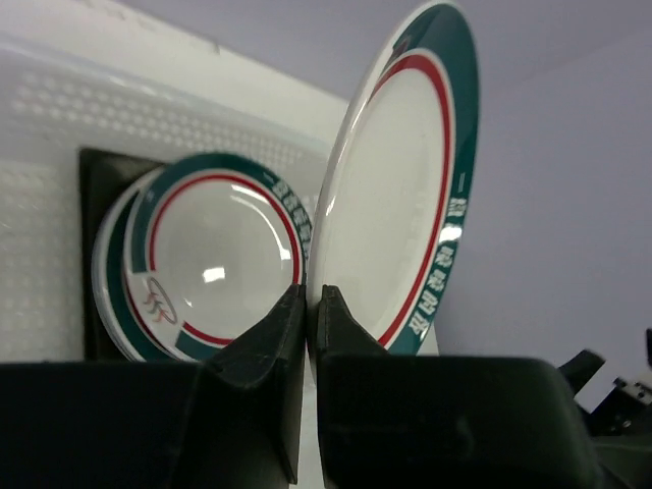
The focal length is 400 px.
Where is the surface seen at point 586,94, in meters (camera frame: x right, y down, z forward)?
(0.431, -0.261, 0.658)

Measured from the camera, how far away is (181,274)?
327 mm

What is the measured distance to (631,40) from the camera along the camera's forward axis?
0.62 metres

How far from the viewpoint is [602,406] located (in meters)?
0.37

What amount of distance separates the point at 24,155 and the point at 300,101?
1.211 feet

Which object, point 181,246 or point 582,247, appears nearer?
point 181,246

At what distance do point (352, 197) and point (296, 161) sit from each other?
0.27 meters

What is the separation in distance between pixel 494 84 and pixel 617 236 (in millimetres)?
335

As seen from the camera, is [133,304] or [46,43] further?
[46,43]

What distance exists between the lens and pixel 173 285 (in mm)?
318

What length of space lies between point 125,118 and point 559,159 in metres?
0.68

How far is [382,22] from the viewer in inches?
19.85

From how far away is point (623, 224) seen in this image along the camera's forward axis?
0.63 meters

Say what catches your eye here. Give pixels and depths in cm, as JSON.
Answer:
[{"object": "white perforated plastic bin", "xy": [103, 113], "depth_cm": 28.9}]

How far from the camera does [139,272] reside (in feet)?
0.94

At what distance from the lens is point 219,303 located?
0.35m

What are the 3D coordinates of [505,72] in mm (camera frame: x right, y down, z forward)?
(306, -306, 681)

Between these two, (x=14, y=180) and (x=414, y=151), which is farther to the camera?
(x=14, y=180)
